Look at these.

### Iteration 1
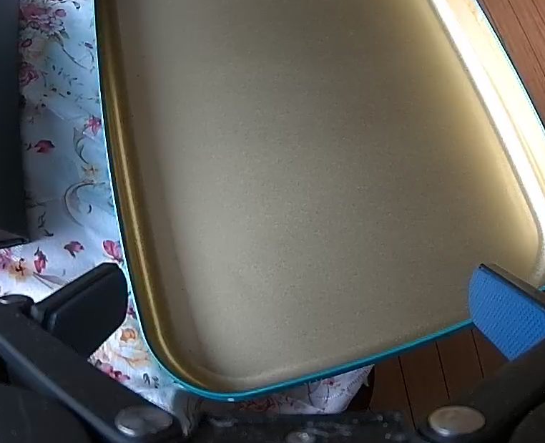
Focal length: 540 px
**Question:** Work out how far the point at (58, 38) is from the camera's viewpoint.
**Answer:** 0.268 m

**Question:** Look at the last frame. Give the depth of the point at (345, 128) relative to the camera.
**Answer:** 0.254 m


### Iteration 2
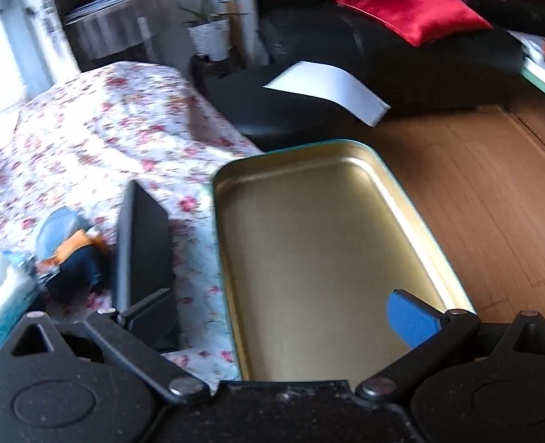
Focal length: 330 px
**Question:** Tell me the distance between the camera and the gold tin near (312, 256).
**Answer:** 0.314 m

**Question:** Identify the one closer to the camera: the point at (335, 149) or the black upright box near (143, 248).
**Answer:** the black upright box near (143, 248)

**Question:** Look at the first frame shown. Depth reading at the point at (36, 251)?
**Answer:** 0.226 m

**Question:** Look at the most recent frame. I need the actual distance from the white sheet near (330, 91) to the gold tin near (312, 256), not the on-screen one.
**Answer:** 0.485 m

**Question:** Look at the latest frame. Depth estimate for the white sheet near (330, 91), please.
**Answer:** 0.671 m

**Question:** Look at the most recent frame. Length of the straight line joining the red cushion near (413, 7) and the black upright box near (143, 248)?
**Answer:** 1.006 m

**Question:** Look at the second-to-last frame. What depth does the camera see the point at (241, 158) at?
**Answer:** 0.248 m

